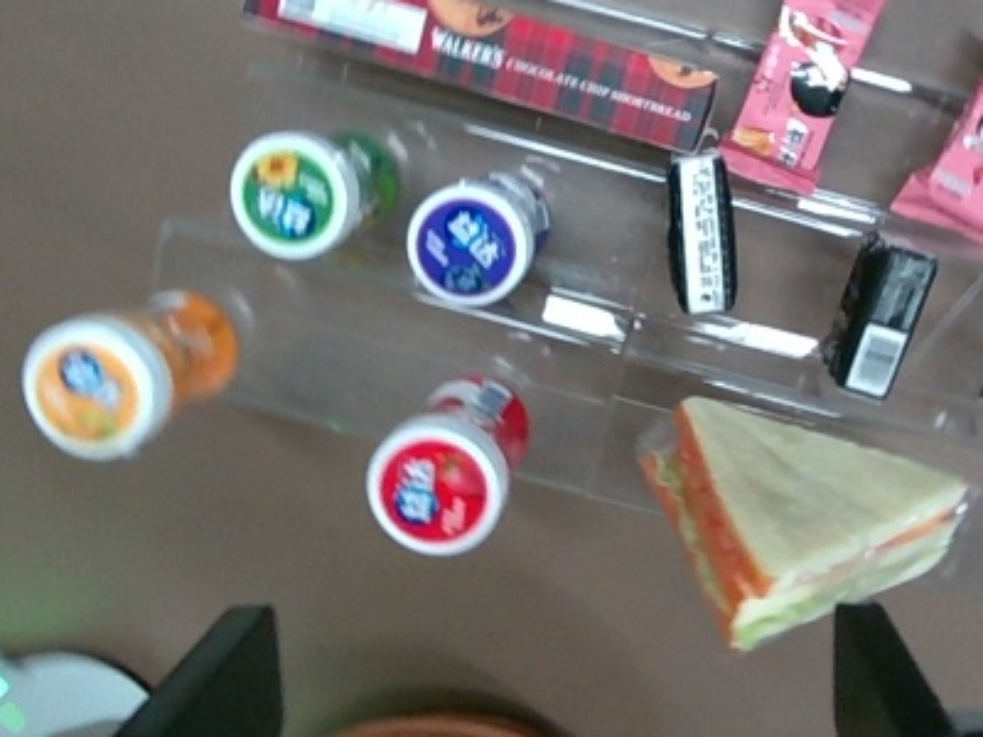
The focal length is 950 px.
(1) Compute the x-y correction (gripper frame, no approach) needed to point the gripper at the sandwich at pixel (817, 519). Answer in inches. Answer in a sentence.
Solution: The gripper should go 3.4 inches to the right and 2.7 inches down.
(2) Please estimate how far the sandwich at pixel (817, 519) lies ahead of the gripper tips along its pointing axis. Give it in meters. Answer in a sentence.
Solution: Along where the gripper points, the separation between its tips and the sandwich at pixel (817, 519) is 0.219 meters.
